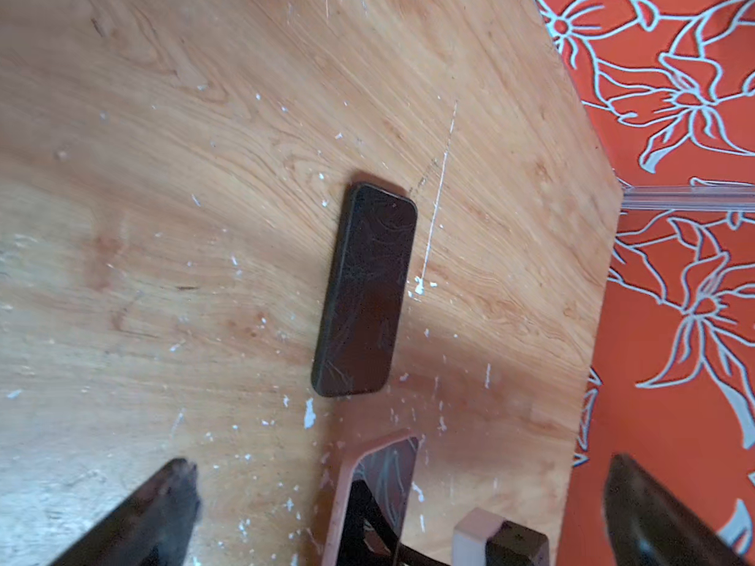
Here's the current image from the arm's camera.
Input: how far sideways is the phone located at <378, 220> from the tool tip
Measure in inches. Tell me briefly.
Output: Looks like 0.4 inches to the left.
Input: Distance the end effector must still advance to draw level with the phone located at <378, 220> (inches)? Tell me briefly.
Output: Something like 9.1 inches.
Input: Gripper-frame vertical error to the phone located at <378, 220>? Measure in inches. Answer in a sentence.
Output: It's 1.5 inches down.
